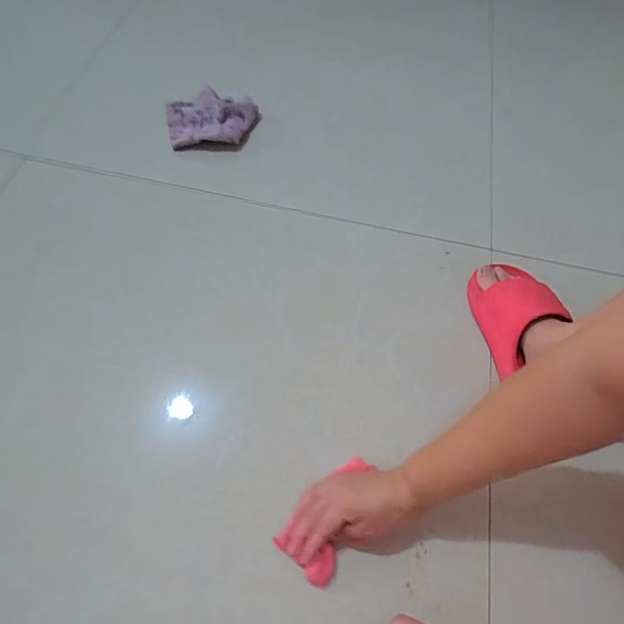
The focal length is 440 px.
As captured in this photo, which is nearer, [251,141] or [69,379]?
[69,379]

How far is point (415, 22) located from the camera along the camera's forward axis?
1.181m

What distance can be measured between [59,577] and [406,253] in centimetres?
59.1

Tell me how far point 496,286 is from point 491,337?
7.0 centimetres

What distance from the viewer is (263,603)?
17.98 inches

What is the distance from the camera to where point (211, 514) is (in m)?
0.494

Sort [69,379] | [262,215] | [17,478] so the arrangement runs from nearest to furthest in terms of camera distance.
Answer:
[17,478] → [69,379] → [262,215]

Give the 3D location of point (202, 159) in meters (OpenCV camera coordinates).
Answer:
(-0.191, -0.264, 0.761)

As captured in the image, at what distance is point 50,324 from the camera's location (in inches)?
23.81

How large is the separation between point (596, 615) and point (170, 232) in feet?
2.363

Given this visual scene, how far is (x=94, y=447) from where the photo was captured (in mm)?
516

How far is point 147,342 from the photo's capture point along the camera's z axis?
59.0 cm

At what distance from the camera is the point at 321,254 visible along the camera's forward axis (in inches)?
26.72

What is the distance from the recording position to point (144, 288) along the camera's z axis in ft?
2.067

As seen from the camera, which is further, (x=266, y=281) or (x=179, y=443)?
(x=266, y=281)

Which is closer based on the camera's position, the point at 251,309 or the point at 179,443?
the point at 179,443

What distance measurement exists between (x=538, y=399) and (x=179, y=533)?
39.0 cm

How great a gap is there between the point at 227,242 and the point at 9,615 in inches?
19.87

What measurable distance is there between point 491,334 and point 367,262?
0.205 meters

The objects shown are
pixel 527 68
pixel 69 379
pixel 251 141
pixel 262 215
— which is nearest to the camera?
pixel 69 379

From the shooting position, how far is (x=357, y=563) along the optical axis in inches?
18.96

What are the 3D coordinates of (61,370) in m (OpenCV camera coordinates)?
(-0.329, 0.077, 0.576)

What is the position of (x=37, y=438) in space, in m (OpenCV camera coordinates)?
(-0.330, 0.152, 0.526)
